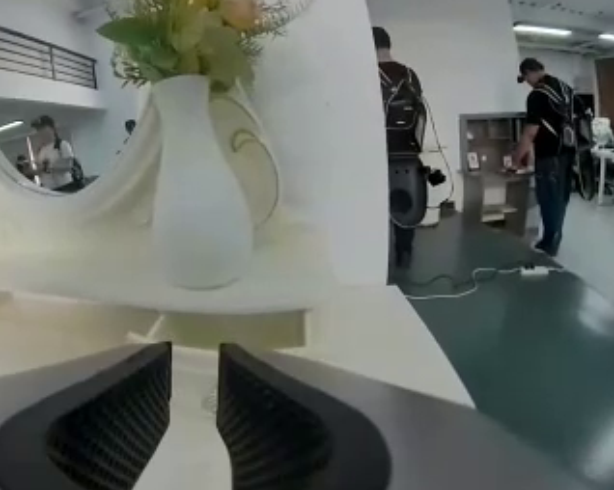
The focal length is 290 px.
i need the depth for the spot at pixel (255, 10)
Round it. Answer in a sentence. The distance from the camera to the spot at pixel (255, 10) is 22 cm.
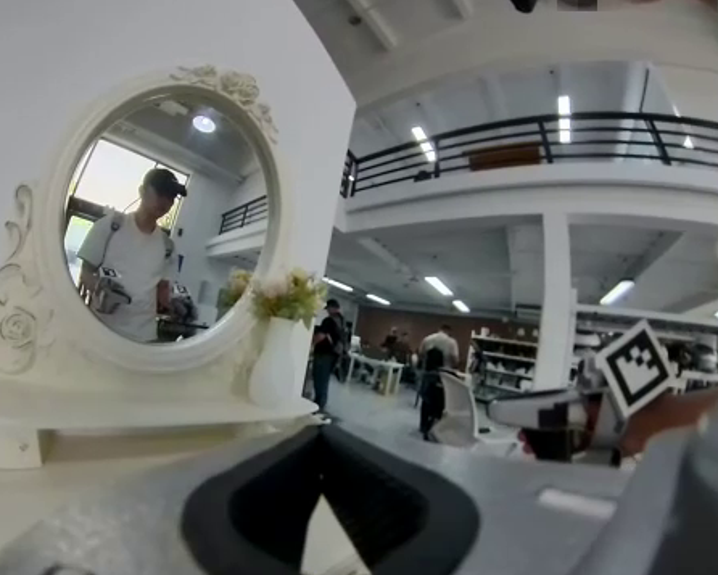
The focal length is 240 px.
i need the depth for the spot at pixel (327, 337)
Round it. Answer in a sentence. The distance from the camera to the spot at pixel (327, 337) is 407 cm.
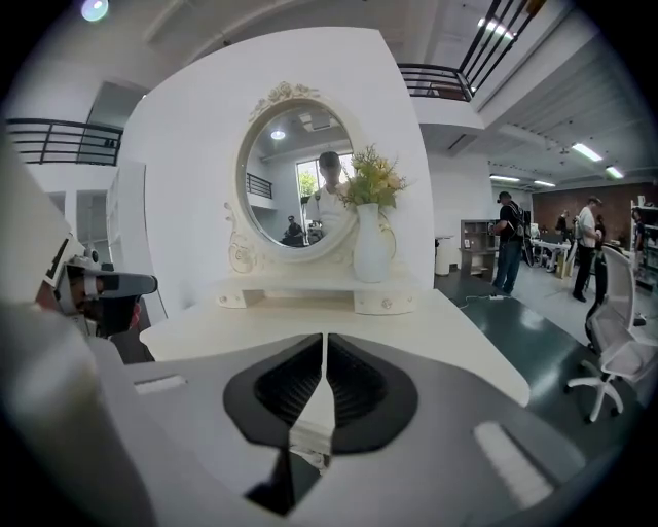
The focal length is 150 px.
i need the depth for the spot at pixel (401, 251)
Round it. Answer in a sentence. The distance from the camera to the spot at pixel (401, 251) is 53 cm.
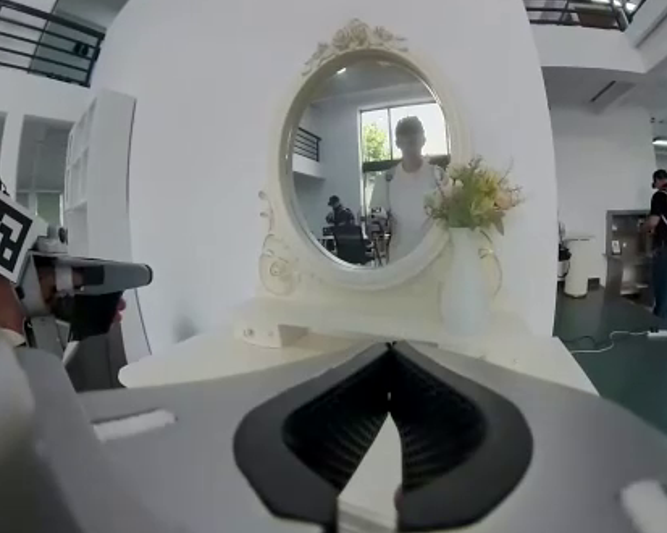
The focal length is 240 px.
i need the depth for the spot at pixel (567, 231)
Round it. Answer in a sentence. The distance from the camera to the spot at pixel (567, 231) is 251 cm.
